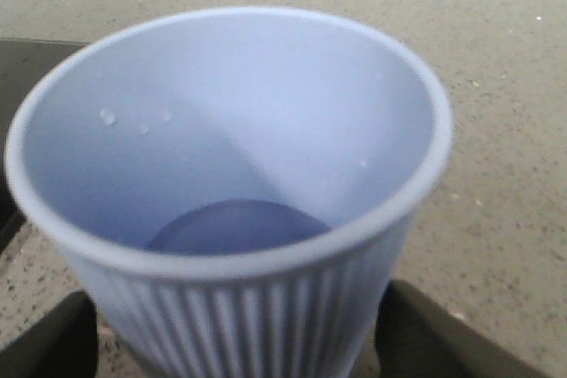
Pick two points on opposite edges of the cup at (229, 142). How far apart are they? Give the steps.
Actual size ≈ 7.8 cm
Opposite edges: (133, 352), (291, 8)
Size in the image = √((291 − 133)² + (352 − 8)²) = 379 px
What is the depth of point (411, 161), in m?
0.093
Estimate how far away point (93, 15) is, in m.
0.386
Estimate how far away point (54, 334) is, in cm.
9.2
